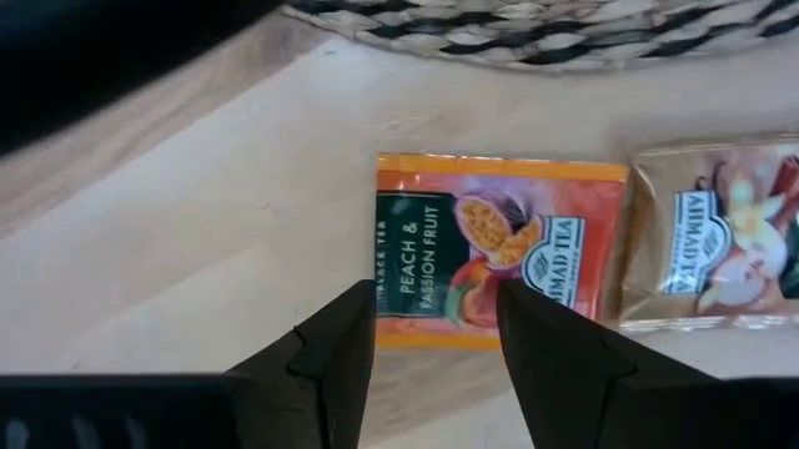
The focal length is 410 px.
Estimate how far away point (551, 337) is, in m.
0.074
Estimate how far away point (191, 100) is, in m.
0.128
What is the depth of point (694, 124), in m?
0.120
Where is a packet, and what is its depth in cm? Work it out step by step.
Position in the image: (490, 218)
Edge pixels: (376, 250), (607, 255)
Size in pixels = sqrt((607 - 376)^2 + (255 - 250)^2) = 231 px
True size: about 7.5 cm
Depth = focal length * true size / size in pixels = 410 * 7.5 / 231 = 13.3 cm
